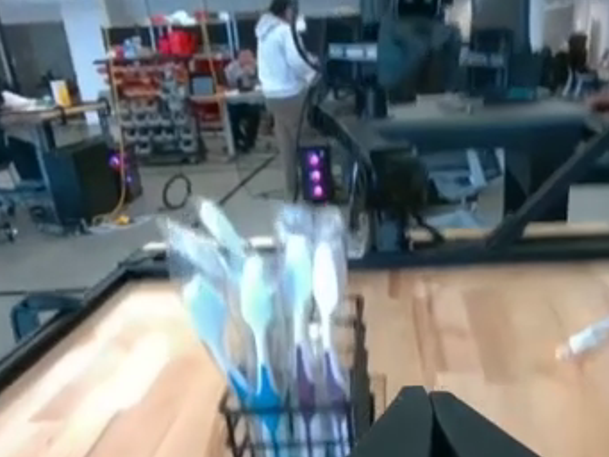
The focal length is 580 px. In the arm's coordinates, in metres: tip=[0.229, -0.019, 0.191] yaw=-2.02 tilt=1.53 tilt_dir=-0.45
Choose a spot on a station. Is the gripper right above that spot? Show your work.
Station: pixel (427, 454)
Where the gripper would land: below the picture
Error right in the picture ≈ -0.003 m
Error up in the picture ≈ -0.029 m (measured in the arm's xy plane; from this camera angle, the point appears above the landing spot)
Picture right, in the arm's axes = (cos(yaw), sin(yaw)) = (cos(-2.02), sin(-2.02)) = (-0.434, -0.901)
Picture up, in the arm's axes = (-sin(yaw), cos(yaw)) = (0.901, -0.434)
Move = error right × picture right + error up × picture up = -0.003 × (-0.434, -0.901) + (-0.029) × (0.901, -0.434) = (-0.025, 0.015) m
New position = tip + move = (0.229, -0.019) + (-0.025, 0.015) = (0.204, -0.004) m
Distance to move = √((-0.025)² + 0.015²) = 0.029 m
Lined up (within 0.02 m)? 0.029 ≥ 0.02, so no
